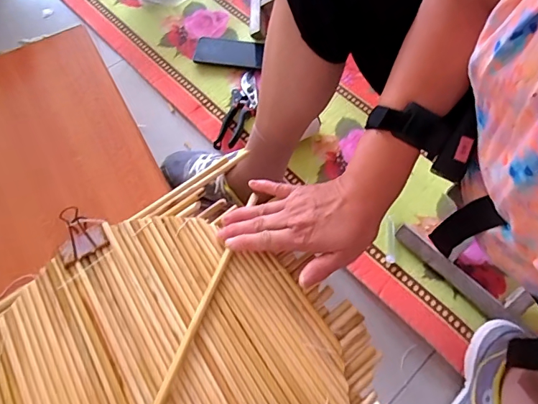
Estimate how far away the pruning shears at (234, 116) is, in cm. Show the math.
Opposite edges: (256, 71), (227, 149)
Real size across the line of sight: about 16.8 cm
Size in pixels = sqrt((256 - 227)^2 + (149 - 71)^2) = 83 px
Focal length: about 400 px
Depth = focal length * real size / size in pixels = 400 * 16.8 / 83 = 81.0 cm
